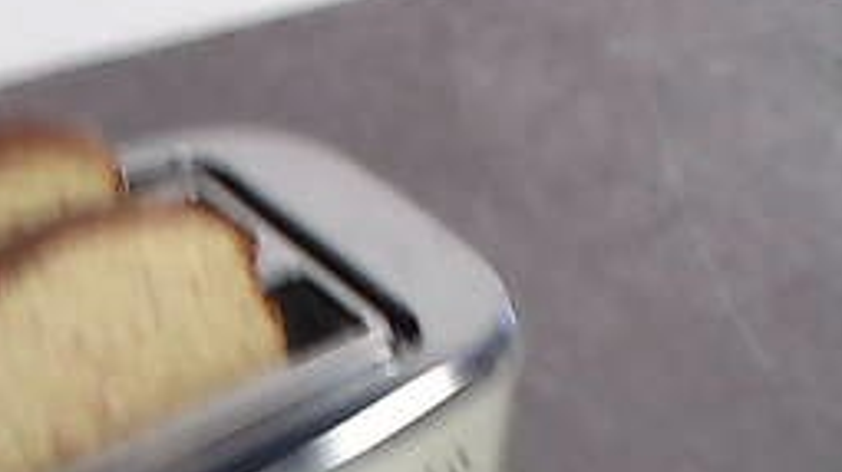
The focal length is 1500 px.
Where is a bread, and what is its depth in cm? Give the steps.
Location: (90, 328)
Endpoints: (16, 241), (115, 439)
Size in pixels = sqrt((115 - 16)**2 + (439 - 241)**2) = 221 px
Real size ~ 5.9 cm
Depth = focal length * real size / size in pixels = 1500 * 5.9 / 221 = 40.0 cm
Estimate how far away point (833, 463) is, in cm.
70.0
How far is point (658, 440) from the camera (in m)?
0.698
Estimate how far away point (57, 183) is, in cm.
41.9
